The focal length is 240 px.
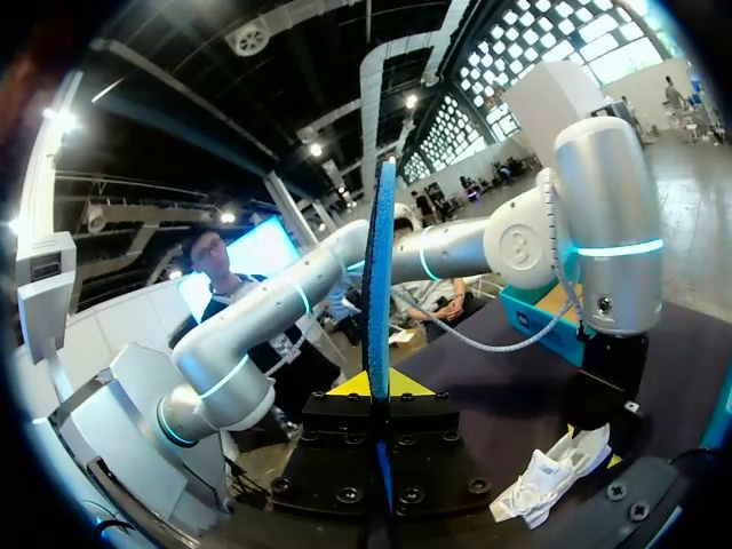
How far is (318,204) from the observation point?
299.09 inches

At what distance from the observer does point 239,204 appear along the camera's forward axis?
604.8cm

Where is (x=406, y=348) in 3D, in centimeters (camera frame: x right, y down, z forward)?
(29.5, 81.2, 283.4)

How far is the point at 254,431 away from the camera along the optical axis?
2.14m

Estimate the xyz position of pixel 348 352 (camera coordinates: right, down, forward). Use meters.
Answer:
(-0.504, 1.062, 3.443)

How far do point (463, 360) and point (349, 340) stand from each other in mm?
3159

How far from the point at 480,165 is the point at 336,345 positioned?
704.0 centimetres

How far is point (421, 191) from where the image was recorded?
24.170 ft

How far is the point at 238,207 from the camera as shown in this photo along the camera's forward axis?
19.787ft

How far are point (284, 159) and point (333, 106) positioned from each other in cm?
214.5

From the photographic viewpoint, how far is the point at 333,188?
773.7 cm

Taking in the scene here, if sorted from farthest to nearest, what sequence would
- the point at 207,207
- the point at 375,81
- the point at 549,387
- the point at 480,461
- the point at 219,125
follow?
1. the point at 207,207
2. the point at 375,81
3. the point at 219,125
4. the point at 549,387
5. the point at 480,461

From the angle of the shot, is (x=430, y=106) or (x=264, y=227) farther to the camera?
(x=430, y=106)

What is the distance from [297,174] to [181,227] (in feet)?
13.62

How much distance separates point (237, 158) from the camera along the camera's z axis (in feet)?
15.08

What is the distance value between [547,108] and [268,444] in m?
7.56

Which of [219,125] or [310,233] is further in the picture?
[310,233]

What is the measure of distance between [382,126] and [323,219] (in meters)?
3.84

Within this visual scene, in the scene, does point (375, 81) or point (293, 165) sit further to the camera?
point (293, 165)

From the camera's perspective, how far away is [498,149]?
20.628ft

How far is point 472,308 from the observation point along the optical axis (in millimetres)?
1433

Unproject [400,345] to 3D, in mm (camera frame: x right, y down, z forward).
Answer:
(230, 801, 2903)

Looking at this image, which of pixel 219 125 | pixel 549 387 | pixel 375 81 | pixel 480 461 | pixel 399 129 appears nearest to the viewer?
pixel 480 461
